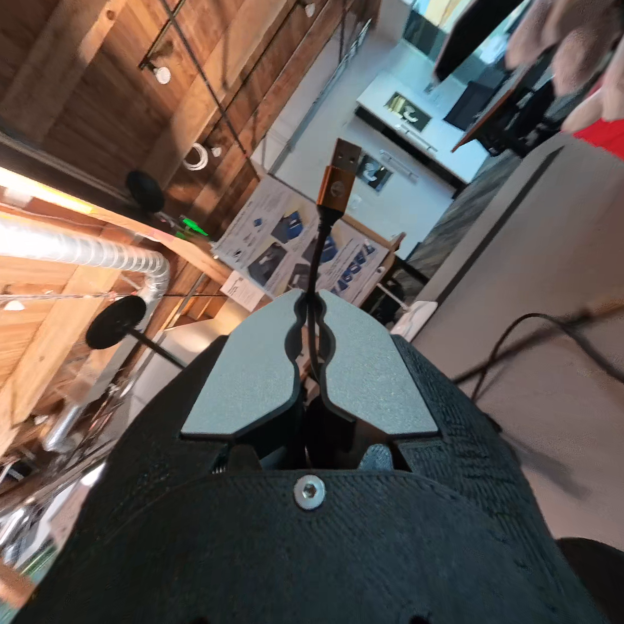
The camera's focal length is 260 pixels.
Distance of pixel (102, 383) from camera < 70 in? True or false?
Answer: False.
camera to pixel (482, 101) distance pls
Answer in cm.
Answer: 252.3 cm.
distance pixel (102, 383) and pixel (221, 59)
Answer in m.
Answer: 4.156 m.
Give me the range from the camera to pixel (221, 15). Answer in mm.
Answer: 2693 mm.
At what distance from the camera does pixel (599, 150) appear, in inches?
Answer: 18.0 in.
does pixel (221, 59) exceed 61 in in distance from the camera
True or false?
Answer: True.
